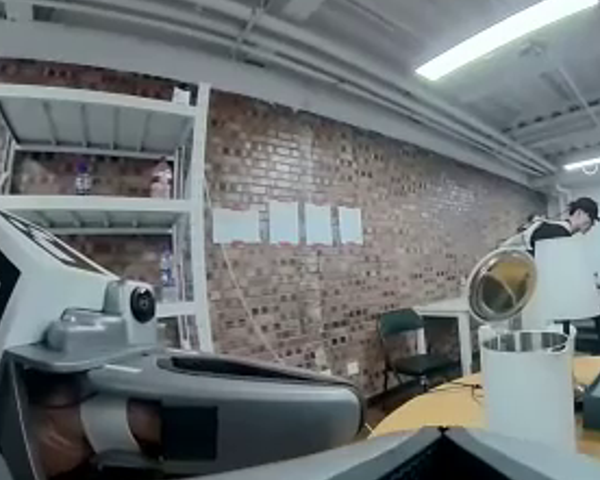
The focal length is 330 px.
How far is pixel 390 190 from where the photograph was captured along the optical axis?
2.945 meters

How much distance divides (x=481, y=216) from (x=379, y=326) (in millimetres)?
2187

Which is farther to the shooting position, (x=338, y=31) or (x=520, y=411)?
(x=338, y=31)

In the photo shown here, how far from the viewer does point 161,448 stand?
10.8 centimetres

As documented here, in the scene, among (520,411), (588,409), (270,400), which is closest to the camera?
(270,400)

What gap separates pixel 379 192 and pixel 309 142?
2.458 ft

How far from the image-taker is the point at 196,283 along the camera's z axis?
4.875ft

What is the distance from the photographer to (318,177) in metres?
2.607

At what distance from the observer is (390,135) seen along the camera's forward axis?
3004 mm

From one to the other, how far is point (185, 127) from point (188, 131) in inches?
2.28

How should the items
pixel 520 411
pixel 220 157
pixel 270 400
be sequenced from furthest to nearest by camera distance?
pixel 220 157
pixel 520 411
pixel 270 400

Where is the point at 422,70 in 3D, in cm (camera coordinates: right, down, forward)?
(71.2, -113.2, 195.6)

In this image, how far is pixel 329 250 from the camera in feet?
8.443

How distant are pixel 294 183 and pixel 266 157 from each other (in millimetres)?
270

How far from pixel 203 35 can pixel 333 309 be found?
79.88 inches

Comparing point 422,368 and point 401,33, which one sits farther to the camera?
point 401,33

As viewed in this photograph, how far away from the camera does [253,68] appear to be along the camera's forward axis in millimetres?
2466

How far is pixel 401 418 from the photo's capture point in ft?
2.238

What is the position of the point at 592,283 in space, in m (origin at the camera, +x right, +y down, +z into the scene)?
(0.565, 0.081, 0.472)

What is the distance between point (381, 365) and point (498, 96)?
10.102 ft

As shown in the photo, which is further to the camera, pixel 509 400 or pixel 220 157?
pixel 220 157

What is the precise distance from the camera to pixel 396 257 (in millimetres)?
2877

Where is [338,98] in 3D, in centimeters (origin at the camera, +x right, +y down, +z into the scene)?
(26.1, -119.6, 277.6)
